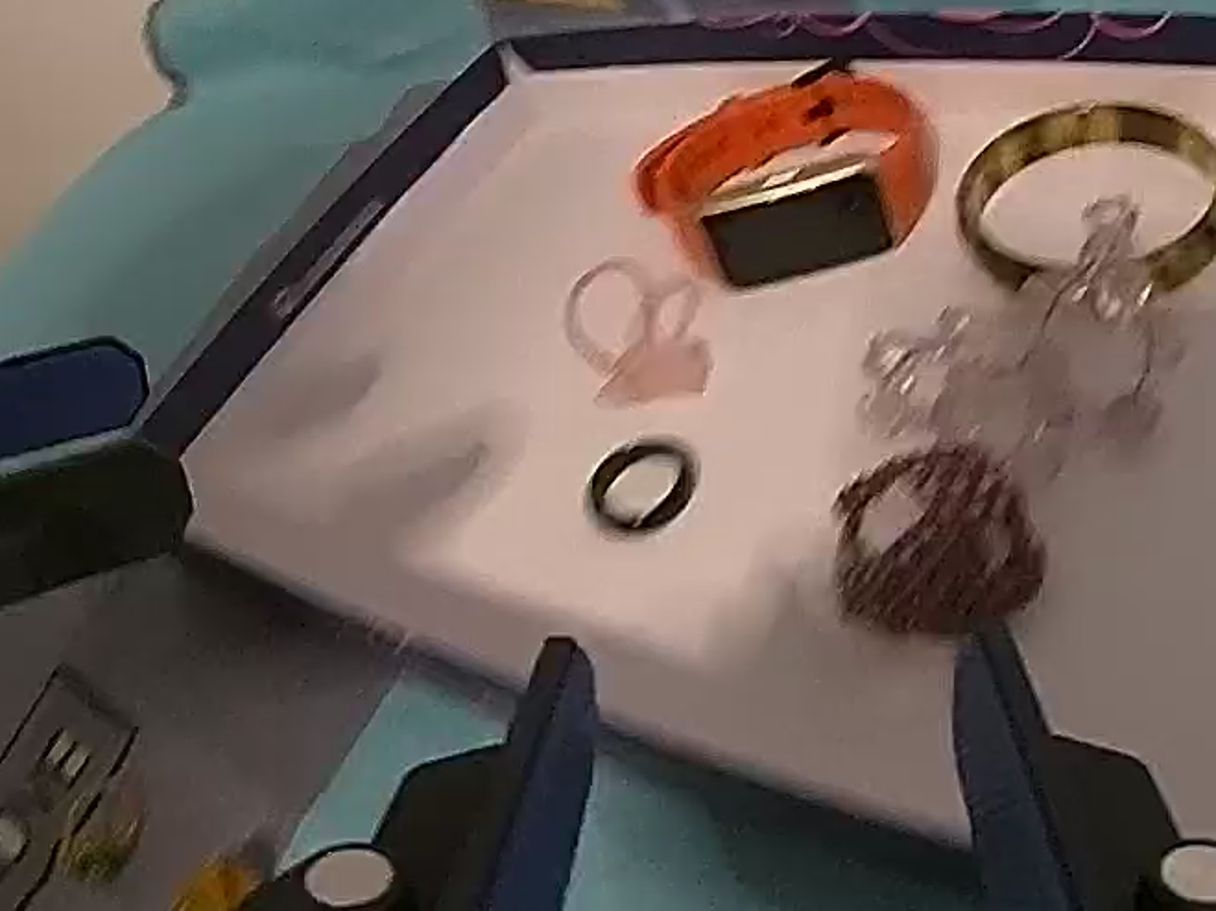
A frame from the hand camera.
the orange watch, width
Approximately 63 millimeters.
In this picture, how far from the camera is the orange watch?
Approximately 241 millimeters.
